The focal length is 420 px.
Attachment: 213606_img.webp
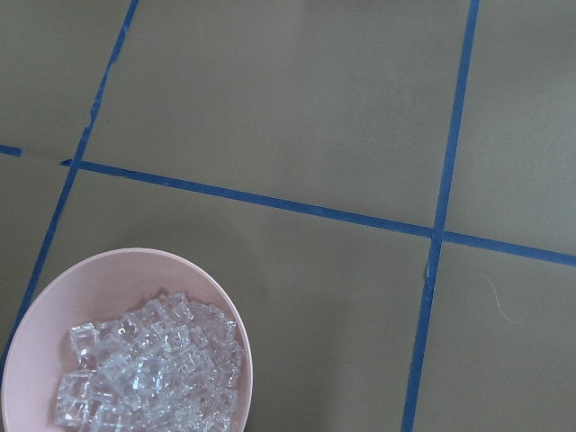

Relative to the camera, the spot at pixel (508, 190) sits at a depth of 416 mm.
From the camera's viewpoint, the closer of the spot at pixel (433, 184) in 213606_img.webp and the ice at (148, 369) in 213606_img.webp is the ice at (148, 369) in 213606_img.webp.
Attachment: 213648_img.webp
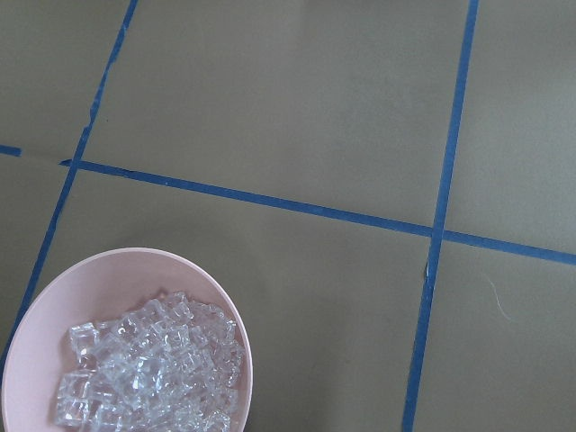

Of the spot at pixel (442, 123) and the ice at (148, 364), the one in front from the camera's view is the ice at (148, 364).
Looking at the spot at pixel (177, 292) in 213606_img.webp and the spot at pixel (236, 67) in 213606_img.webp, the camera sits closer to the spot at pixel (177, 292) in 213606_img.webp.
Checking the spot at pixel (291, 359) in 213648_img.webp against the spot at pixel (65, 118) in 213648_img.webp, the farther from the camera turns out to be the spot at pixel (65, 118) in 213648_img.webp.
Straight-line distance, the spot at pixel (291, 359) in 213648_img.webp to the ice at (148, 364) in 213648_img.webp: 130 mm.
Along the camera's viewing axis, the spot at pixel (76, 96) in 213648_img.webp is 493 mm out.
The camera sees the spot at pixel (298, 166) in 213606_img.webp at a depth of 445 mm.
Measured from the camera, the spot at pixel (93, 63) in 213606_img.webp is 502 mm away.
